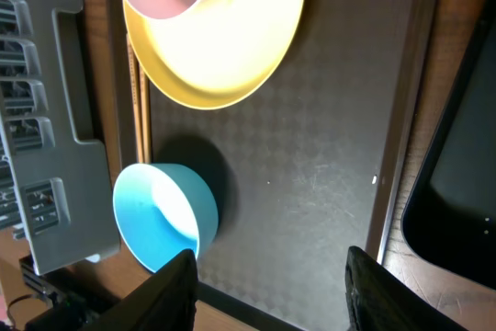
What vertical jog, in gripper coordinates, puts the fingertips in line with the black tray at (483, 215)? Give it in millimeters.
In the end effector's frame, the vertical correction needed to align with the black tray at (483, 215) is 42 millimeters down.
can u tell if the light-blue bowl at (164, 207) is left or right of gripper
For the light-blue bowl at (164, 207), it's left.
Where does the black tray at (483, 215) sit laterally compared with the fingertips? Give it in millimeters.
Best guess: 144 millimeters to the right.
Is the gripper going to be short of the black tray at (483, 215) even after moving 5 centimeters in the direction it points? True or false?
true
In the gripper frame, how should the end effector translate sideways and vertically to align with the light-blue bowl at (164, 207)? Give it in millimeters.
Go 119 millimeters to the left and 118 millimeters down.
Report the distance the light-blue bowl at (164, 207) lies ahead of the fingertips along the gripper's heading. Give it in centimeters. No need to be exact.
Roughly 22 centimeters ahead of the tips.
